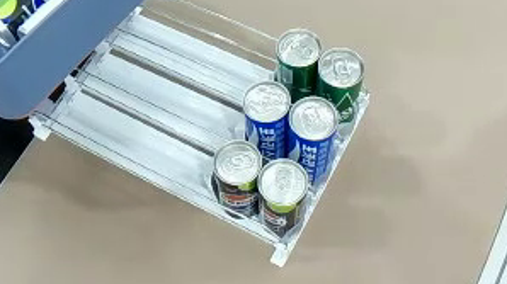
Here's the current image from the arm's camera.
Question: Estimate depth: the rack located at (x=152, y=102).
[A] 119.4 cm
[B] 81.7 cm
[C] 174.6 cm
Answer: [B]

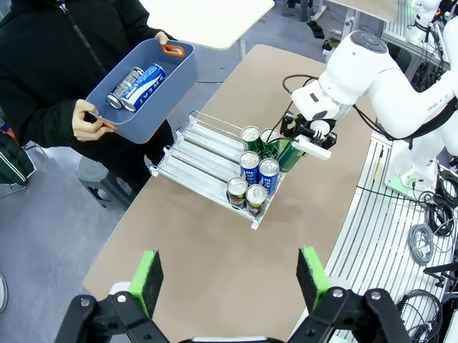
Question: Estimate depth: the dark can located at (x=237, y=186).
[A] 106.7 cm
[B] 63.7 cm
[C] 38.0 cm
Answer: [B]

